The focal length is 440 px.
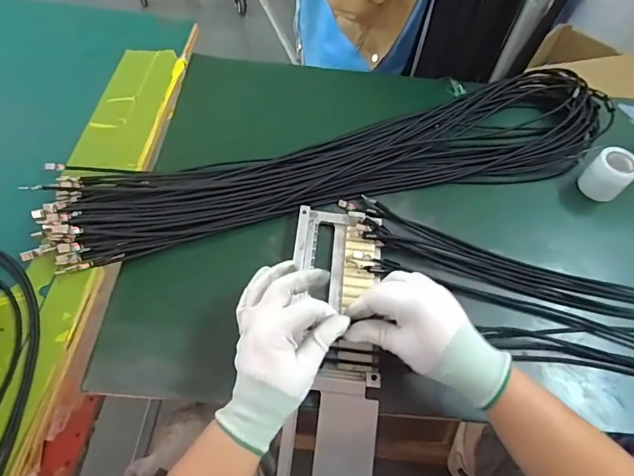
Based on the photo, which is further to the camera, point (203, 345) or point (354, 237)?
point (354, 237)

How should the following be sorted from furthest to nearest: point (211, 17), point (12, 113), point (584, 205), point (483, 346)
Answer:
1. point (211, 17)
2. point (12, 113)
3. point (584, 205)
4. point (483, 346)

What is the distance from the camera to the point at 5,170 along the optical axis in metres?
0.817

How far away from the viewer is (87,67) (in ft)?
2.734

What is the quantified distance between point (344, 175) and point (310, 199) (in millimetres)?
59

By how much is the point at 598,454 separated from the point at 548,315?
0.168m

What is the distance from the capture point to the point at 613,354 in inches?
18.58

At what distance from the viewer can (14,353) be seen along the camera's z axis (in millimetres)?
409

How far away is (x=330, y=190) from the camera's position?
55.2 cm

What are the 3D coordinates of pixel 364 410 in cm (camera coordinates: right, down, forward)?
(4.5, 16.4, 42.0)

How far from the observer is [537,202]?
578 millimetres

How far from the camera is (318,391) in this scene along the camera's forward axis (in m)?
0.423

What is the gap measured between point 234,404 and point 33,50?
784 millimetres

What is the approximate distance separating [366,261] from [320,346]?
14.0cm

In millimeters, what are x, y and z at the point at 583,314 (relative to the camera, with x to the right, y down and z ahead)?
(296, 85, 491)

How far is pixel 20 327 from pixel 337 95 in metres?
0.504

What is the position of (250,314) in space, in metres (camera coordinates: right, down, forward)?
(-0.060, 0.069, 0.402)

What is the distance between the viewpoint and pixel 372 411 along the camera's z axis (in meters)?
0.419

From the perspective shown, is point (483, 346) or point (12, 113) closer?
point (483, 346)

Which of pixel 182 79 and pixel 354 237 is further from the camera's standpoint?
pixel 182 79

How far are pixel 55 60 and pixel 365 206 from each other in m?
0.676

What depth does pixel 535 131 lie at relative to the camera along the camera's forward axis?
61.3cm

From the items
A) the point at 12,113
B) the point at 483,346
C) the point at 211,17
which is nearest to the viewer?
the point at 483,346
